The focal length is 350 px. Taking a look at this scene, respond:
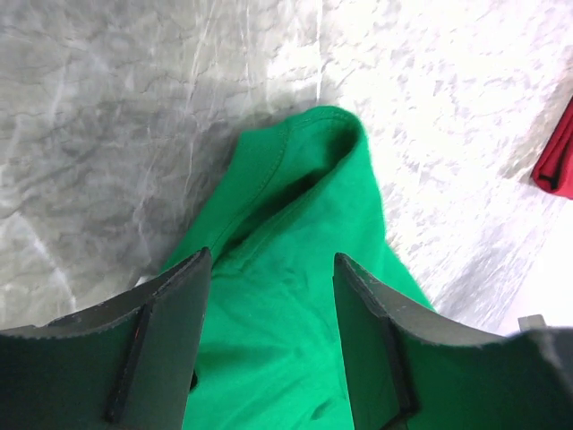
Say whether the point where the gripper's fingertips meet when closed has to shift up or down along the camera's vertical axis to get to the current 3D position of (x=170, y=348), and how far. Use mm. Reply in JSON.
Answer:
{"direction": "down", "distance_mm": 20}

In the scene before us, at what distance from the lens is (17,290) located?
12.4cm

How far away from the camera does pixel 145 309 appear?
8.5 cm

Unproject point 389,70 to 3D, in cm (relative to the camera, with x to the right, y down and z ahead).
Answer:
(5.7, -8.1, 19.1)

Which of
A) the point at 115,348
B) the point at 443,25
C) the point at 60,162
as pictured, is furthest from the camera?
the point at 443,25

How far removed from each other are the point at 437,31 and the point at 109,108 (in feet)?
0.603

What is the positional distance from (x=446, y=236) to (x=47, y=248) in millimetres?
326

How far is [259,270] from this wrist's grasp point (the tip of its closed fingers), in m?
0.037

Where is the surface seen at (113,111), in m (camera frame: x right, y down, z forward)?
(-0.058, -0.036, 0.118)

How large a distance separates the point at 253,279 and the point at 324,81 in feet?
0.344

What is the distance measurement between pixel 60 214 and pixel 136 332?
0.226ft

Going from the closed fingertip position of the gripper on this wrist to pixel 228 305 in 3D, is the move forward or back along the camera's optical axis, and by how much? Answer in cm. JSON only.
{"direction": "forward", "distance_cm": 3.8}

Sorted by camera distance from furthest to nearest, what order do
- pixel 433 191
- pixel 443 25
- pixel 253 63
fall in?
pixel 433 191 > pixel 443 25 > pixel 253 63

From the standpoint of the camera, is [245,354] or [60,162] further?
[245,354]

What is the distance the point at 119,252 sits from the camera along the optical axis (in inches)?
5.58

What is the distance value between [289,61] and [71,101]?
0.284ft

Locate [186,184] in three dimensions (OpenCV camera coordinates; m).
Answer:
(-0.041, -0.014, 0.147)

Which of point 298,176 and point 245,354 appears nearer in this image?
point 298,176

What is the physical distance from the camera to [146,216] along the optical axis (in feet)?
0.466

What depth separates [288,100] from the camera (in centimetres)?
16.0

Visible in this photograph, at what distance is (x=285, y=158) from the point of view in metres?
0.153

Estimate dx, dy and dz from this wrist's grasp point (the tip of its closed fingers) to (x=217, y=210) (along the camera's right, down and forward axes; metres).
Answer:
(-0.023, -0.021, 0.002)

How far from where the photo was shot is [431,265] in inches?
13.86

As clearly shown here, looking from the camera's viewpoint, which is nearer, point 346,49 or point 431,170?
point 346,49

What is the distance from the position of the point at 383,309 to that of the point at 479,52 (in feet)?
0.753

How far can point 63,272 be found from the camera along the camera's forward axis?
131 mm

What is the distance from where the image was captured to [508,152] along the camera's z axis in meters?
0.348
